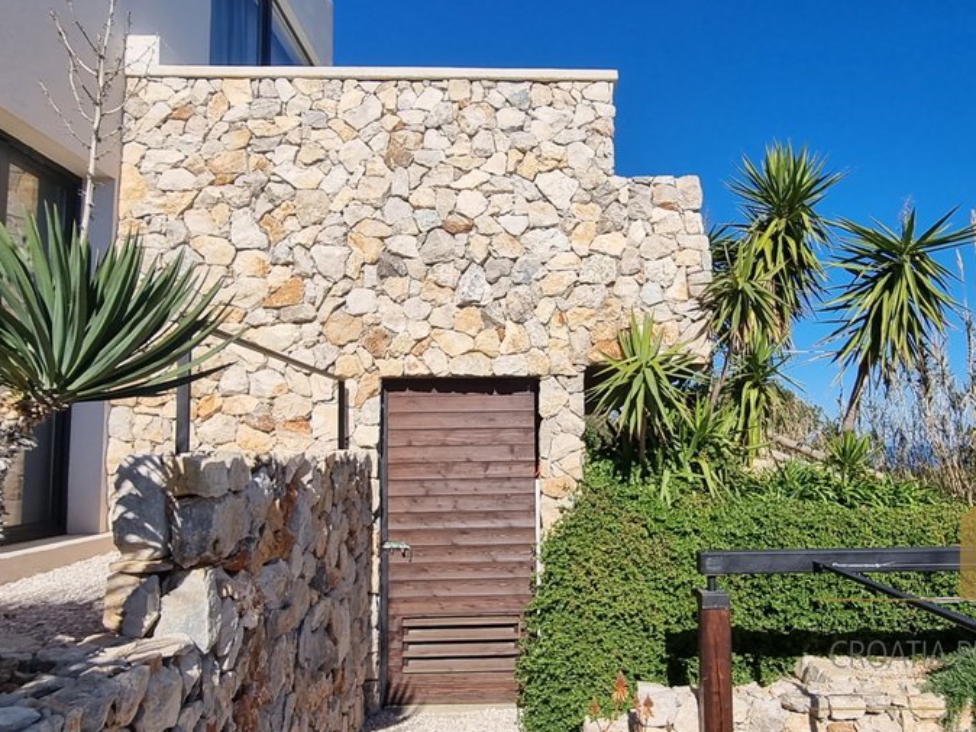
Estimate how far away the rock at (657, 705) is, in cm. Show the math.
Edges: (657, 684), (657, 727)
True size ≈ 26.0 cm
Size in pixels = 727 - 684 = 43 px
Focal length ≈ 820 px
Distance from the camera = focal length × true size / size in pixels = 820 × 26.0 / 43 = 495.8 cm
